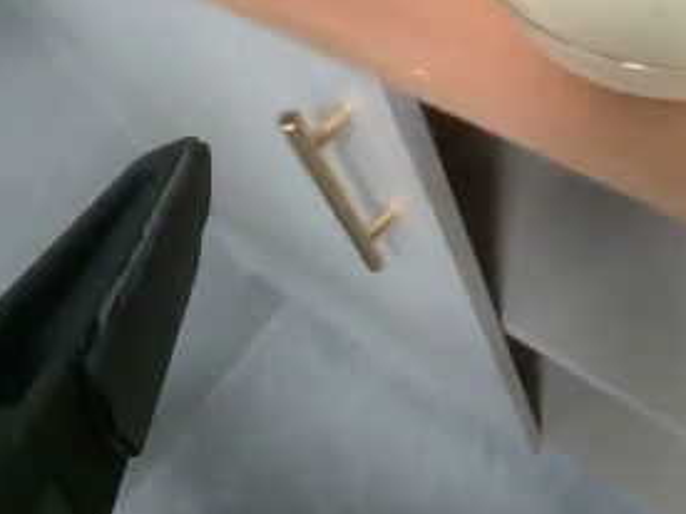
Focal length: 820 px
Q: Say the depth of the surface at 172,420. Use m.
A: 1.121
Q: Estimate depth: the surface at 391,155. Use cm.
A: 41.0
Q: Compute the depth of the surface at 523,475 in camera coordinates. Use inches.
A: 37.8
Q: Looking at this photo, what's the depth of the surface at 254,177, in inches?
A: 24.6
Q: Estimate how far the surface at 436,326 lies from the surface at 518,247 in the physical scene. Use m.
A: 0.092
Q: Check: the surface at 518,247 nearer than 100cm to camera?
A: yep
